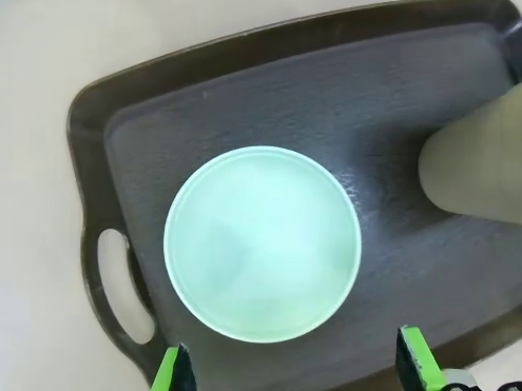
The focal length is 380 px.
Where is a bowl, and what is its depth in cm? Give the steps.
Location: (263, 243)
Endpoints: (262, 145), (262, 343)
Size in the image = 343 - 145 = 198 px
Real size ≈ 12.9 cm
Distance = focal length * real size / size in the image = 380 * 12.9 / 198 = 24.8 cm
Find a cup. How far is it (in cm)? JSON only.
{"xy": [520, 172], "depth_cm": 16.4}
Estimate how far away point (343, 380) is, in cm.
27.9
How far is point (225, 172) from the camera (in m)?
0.25
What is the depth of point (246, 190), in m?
0.25
